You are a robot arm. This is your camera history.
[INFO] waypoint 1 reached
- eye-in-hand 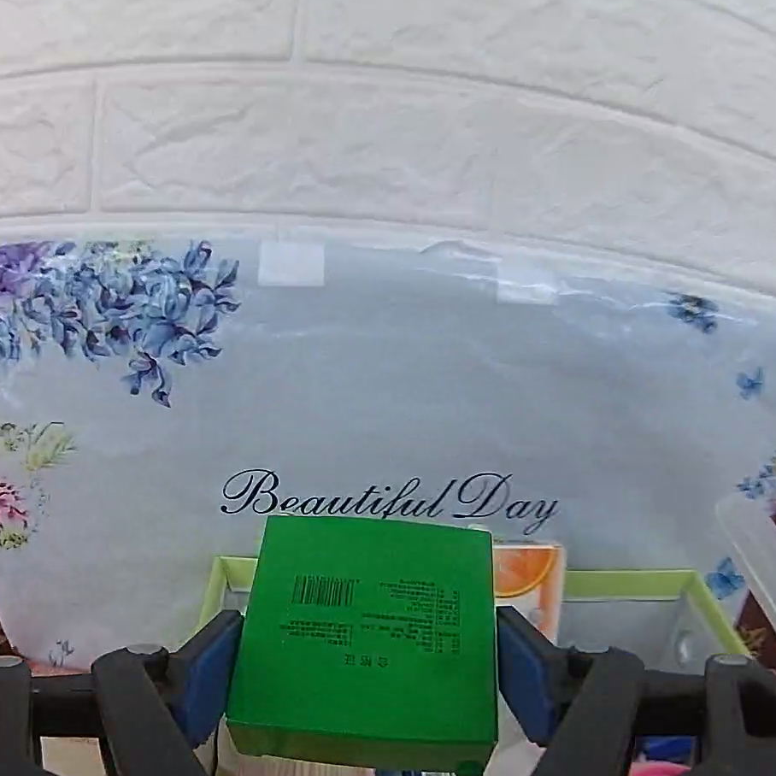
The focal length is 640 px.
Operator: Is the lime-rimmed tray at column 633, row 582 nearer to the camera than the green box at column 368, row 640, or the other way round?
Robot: Looks like the green box.
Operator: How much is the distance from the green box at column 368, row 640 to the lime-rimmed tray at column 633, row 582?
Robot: Estimated: 10.0 inches.
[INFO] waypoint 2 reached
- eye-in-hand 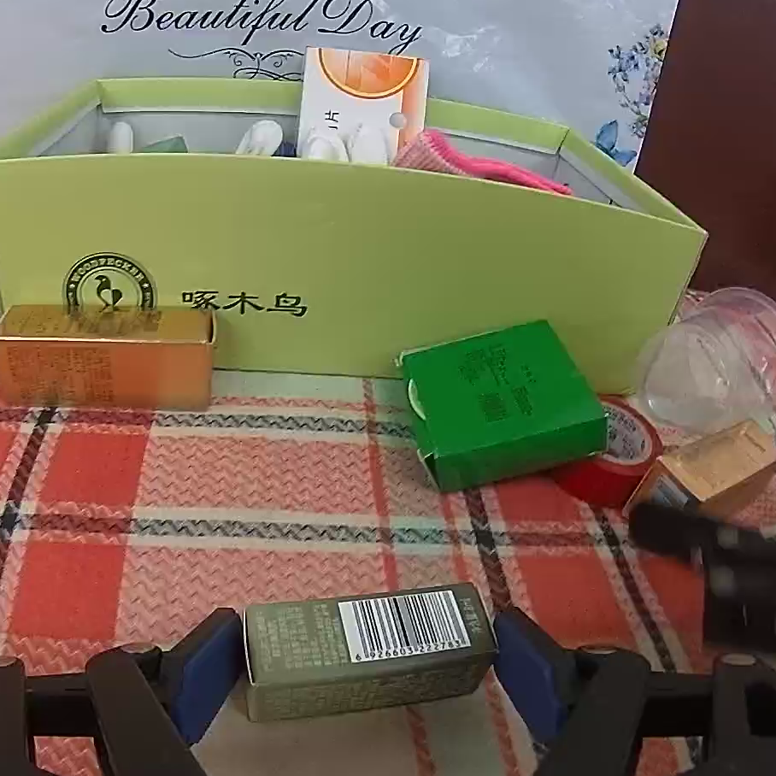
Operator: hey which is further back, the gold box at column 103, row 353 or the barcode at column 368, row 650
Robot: I think the gold box.
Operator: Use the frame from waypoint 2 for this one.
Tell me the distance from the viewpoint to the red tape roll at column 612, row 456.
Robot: That's 8.7 inches.
